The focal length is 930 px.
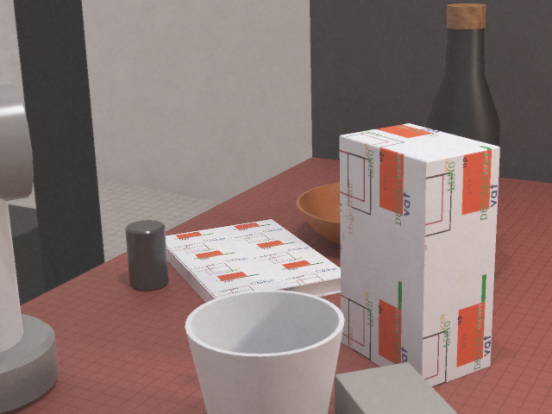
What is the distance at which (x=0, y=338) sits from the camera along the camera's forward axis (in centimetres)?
60.1

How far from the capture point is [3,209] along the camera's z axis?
0.59 metres

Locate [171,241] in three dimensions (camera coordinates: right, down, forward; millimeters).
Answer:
(-97, 33, 864)

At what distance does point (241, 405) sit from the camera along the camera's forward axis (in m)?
0.51

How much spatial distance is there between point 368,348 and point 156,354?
15.3 centimetres

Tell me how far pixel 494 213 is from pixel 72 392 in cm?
30.4

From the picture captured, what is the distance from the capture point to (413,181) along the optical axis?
57.3 centimetres

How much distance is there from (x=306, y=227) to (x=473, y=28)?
0.30 m

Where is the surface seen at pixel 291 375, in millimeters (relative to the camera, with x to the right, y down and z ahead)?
(8, 91, 498)

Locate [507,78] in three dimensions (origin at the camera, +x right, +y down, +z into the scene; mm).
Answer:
(272, -151, 1081)

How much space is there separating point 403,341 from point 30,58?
5.181ft

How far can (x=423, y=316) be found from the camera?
1.934 ft

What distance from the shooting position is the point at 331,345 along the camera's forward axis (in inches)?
20.08

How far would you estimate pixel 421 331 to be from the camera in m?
0.59

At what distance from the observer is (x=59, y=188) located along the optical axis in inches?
81.67

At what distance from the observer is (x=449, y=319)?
0.60 m

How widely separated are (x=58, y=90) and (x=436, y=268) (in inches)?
60.96
